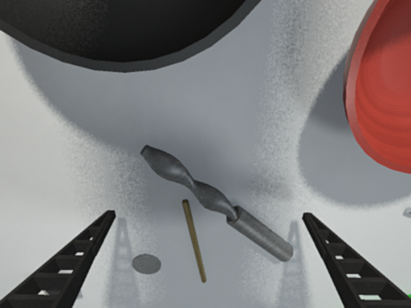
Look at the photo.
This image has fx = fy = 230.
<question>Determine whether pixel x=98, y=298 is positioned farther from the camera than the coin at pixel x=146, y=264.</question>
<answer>yes</answer>
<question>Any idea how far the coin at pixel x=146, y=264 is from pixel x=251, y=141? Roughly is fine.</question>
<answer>12 centimeters</answer>
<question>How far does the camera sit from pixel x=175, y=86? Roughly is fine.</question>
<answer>11 centimeters</answer>
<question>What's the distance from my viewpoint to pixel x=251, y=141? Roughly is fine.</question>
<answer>12 centimeters</answer>
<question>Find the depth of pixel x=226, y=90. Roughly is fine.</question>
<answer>11 centimeters</answer>
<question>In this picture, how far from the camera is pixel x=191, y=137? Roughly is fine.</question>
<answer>12 centimeters</answer>
